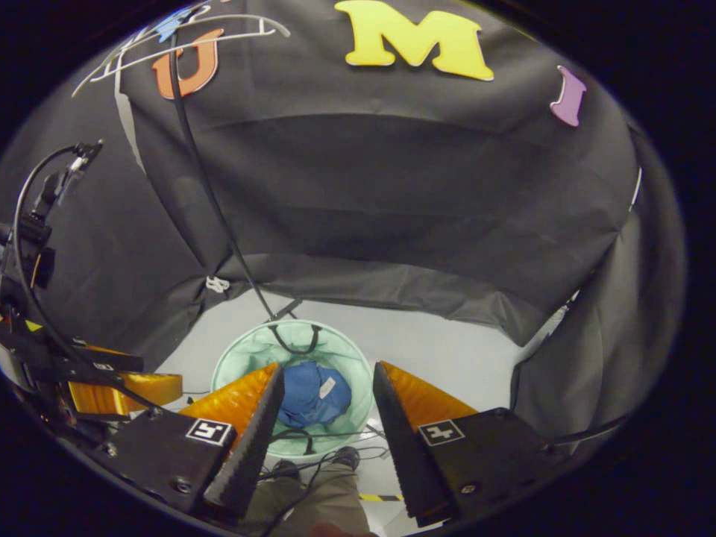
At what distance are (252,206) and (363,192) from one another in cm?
30.7

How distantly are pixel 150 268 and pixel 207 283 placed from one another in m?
0.241

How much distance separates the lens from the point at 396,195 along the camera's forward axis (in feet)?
1.865

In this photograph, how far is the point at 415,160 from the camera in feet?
1.579

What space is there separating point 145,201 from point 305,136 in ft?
1.586

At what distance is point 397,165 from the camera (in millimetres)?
497

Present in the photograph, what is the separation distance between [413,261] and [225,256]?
24.61 inches

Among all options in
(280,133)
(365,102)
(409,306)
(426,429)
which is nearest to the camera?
(426,429)

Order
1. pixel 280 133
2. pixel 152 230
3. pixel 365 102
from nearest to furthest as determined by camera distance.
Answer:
pixel 365 102
pixel 280 133
pixel 152 230

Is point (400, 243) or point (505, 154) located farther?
point (400, 243)

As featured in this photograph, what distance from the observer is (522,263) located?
0.644 metres

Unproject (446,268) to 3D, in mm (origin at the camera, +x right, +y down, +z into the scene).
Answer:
(300, 0, 772)

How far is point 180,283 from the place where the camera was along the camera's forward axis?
2.381 ft

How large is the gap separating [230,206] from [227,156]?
6.65 inches

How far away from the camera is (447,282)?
2.630ft

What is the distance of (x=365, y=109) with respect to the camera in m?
0.380

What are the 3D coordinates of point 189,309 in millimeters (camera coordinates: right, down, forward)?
(-727, 205, 842)

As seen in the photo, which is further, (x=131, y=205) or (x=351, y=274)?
(x=351, y=274)

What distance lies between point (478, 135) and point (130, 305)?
1356 millimetres

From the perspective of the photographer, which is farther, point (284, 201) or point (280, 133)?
point (284, 201)

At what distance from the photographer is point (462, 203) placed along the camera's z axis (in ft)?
1.851

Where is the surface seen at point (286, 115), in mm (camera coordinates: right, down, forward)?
(-140, -376, 401)

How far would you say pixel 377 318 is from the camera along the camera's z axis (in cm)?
82.2
